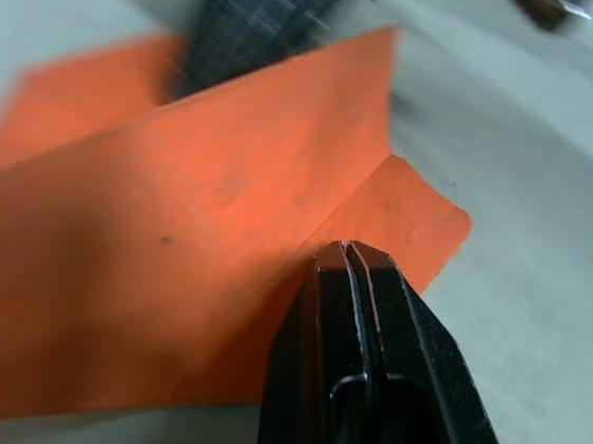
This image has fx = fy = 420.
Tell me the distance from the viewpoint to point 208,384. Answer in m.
0.076 m

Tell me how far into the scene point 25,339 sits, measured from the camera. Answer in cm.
6.8 cm

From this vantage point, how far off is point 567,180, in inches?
5.7 in

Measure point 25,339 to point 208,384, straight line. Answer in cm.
3.1 cm

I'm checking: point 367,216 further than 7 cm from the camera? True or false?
true

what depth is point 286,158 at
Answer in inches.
4.1 in

